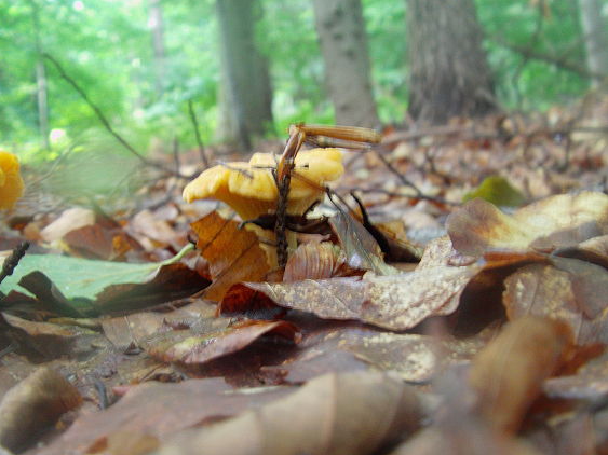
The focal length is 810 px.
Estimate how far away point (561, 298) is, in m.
0.187
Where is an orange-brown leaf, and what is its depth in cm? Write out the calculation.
Pixel: (229, 253)
Endpoints: (207, 215), (244, 280)
Span in the image = sqrt((244 - 207)**2 + (280 - 215)**2) = 75 px
Real span ~ 2.3 cm
Distance = focal length * real span / span in the image = 810 * 2.3 / 75 = 24.8 cm
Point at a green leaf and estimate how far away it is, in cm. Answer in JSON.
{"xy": [79, 273], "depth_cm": 26.0}
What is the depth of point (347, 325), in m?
0.199
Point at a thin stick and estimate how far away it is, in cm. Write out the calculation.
Pixel: (96, 110)
Endpoints: (44, 53), (148, 164)
Span in the image = sqrt((148 - 44)**2 + (164 - 53)**2) = 152 px
Real span ~ 6.5 cm
Distance = focal length * real span / span in the image = 810 * 6.5 / 152 = 34.6 cm
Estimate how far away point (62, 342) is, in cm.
22.4
